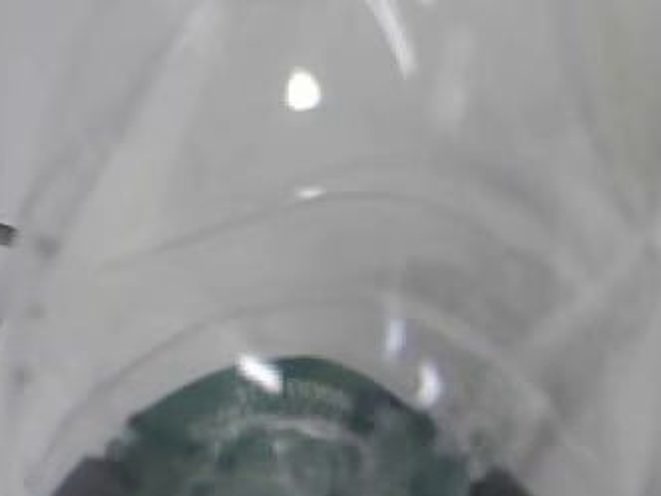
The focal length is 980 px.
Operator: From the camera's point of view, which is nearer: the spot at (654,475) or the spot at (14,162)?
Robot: the spot at (654,475)
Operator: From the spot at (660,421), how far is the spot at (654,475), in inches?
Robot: 0.5 inches
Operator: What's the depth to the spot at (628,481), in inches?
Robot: 9.3 inches
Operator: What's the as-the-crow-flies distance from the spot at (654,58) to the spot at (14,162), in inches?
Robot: 9.1 inches
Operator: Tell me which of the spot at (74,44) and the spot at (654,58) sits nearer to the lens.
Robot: the spot at (654,58)
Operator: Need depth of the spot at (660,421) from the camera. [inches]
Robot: 9.3 inches
